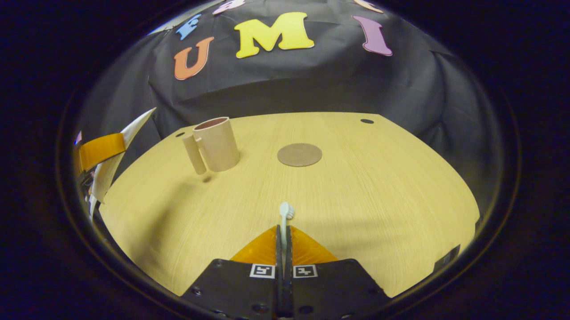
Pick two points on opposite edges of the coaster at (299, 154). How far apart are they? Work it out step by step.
True size ≈ 9.5 cm
Opposite edges: (277, 154), (322, 154)
Apparent size = 322 - 277 = 45 px
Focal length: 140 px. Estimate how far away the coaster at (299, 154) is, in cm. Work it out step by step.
Depth = focal length · true size / apparent size = 140 · 9.5 / 45 = 29.6 cm
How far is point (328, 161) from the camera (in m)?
0.270
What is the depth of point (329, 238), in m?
0.137
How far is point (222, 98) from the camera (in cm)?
61.7
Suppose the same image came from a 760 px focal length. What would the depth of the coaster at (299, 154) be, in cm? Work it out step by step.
Depth = focal length · true size / apparent size = 760 · 9.5 / 45 = 160.4 cm
